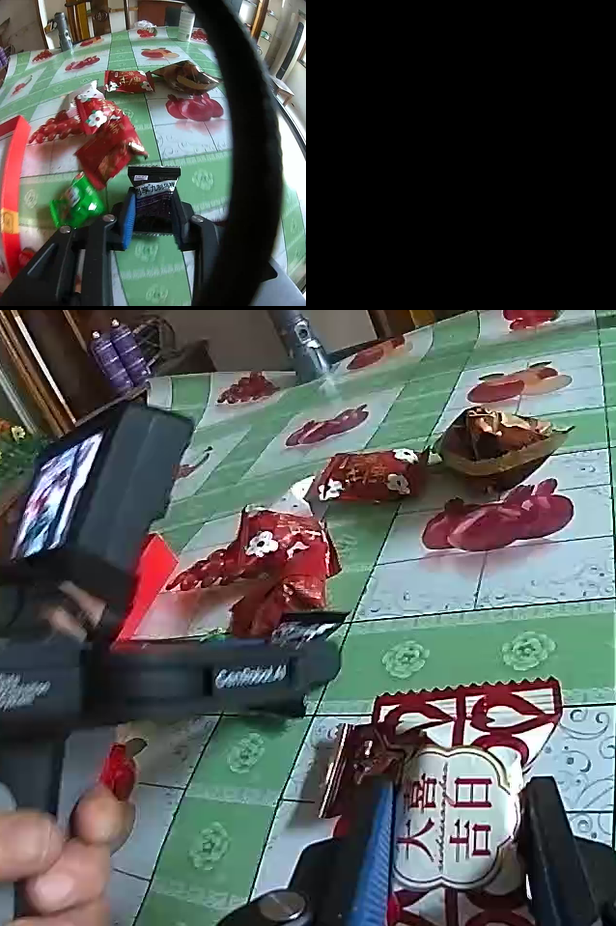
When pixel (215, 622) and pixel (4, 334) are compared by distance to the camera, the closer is pixel (215, 622).
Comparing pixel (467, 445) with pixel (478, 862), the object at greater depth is pixel (467, 445).
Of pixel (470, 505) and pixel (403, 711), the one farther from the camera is pixel (470, 505).
